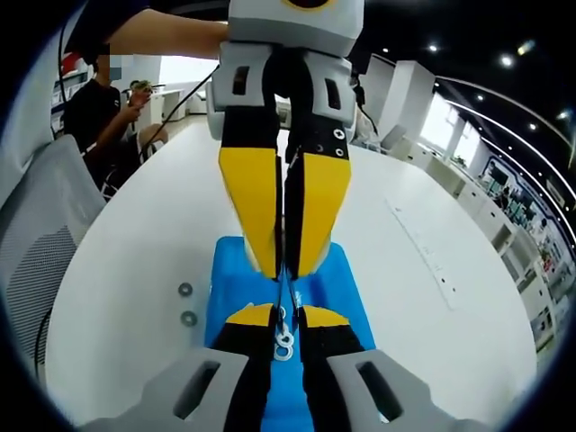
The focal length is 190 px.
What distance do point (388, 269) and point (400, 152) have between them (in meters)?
3.785

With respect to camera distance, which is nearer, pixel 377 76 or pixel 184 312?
pixel 184 312

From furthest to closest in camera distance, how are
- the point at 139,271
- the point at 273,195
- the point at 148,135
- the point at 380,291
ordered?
the point at 148,135 → the point at 380,291 → the point at 139,271 → the point at 273,195

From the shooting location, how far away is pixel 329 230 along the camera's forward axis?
0.071 metres

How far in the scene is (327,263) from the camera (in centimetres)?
19.5

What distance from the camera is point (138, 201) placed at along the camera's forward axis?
0.242 m

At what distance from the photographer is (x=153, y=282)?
0.159 m

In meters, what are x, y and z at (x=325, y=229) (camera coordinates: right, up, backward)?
(0.013, -0.004, -0.070)

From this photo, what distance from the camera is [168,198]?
264 mm

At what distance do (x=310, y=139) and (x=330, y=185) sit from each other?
0.069 feet

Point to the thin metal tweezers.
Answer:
(281,298)

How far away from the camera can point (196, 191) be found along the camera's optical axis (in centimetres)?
29.3

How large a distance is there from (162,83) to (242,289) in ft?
16.711

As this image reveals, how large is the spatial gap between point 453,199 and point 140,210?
109.5cm

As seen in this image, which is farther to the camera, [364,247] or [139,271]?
[364,247]

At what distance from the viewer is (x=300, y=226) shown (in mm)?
69

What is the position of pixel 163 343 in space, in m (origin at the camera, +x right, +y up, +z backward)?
(-0.114, -0.111, -0.116)

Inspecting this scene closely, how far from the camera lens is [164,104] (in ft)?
8.912
